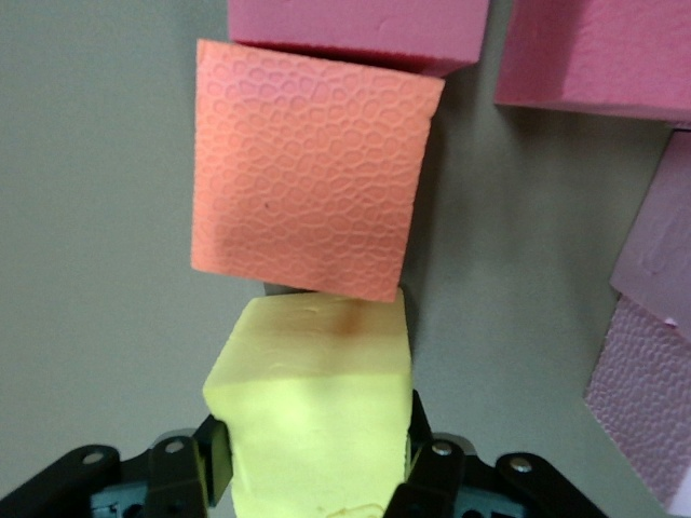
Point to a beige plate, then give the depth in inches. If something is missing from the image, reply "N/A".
N/A

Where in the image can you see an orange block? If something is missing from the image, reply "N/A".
(308, 178)

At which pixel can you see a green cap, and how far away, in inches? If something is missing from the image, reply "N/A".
N/A

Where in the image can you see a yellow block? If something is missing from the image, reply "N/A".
(315, 410)

